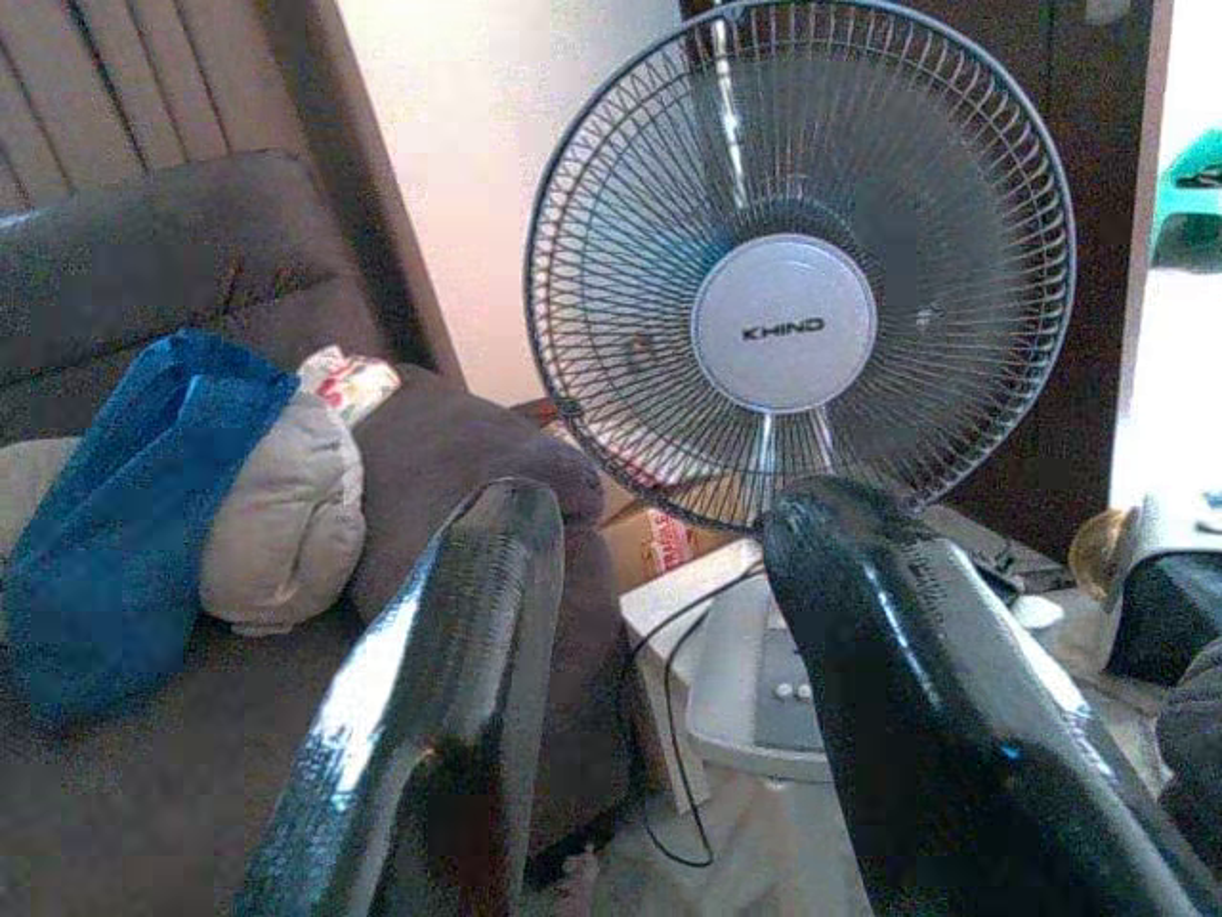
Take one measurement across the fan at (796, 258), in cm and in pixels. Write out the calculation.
Physical size ≈ 35.0 cm
Edges: (528, 298), (1070, 219)
Size in the image = sqrt((1070 - 528)^2 + (298 - 219)^2) = 548 px
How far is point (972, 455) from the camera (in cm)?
52.7
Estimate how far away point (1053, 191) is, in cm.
46.4
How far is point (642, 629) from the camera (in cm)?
88.2
